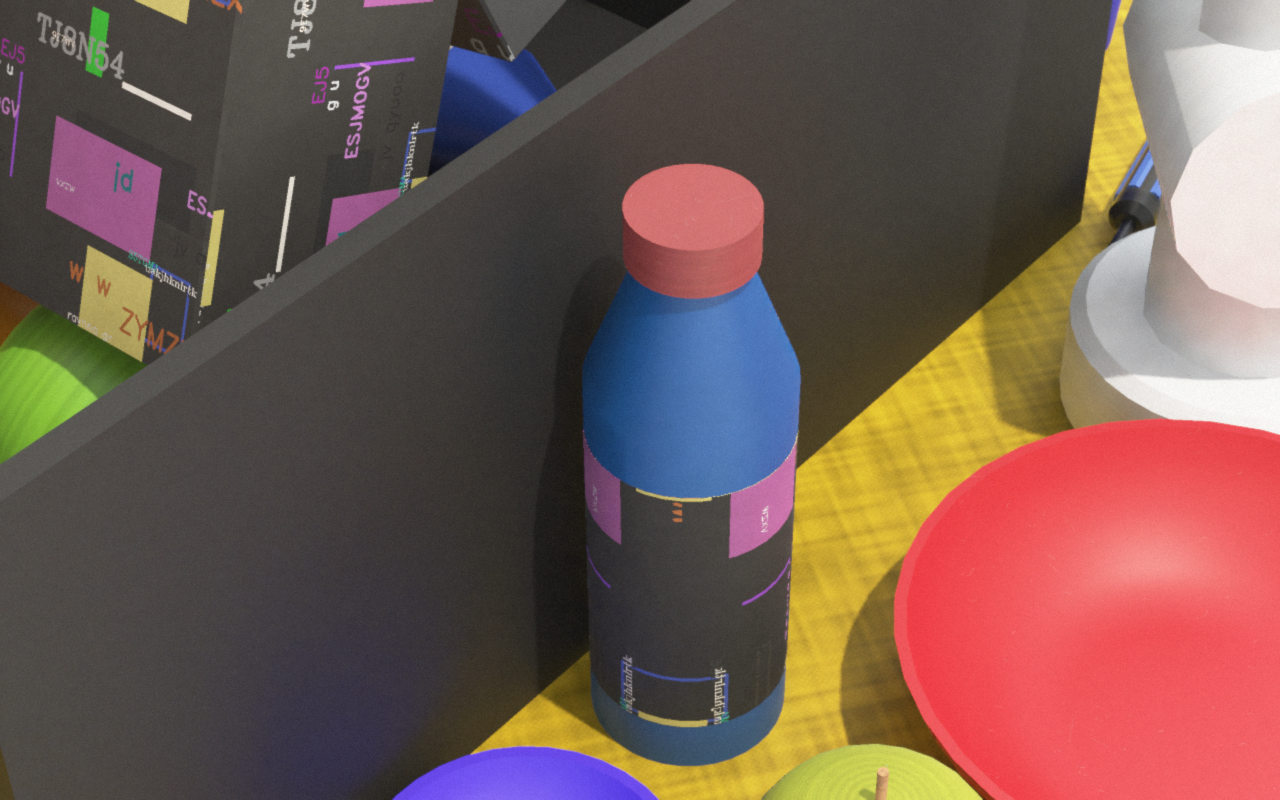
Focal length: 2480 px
What's the bottle near column 690, row 477's width? Tell me briefly. Answer: Around 5 cm, I'd say.
